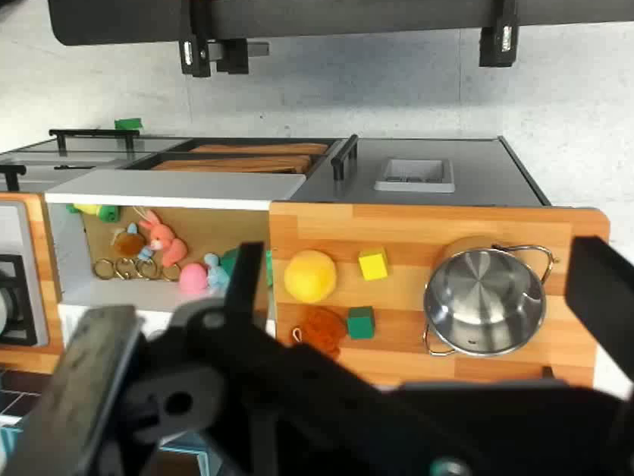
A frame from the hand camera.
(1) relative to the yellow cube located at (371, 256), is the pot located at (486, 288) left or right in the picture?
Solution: right
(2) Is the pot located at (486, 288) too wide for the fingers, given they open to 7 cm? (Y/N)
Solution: Y
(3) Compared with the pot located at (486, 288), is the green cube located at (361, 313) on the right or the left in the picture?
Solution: left
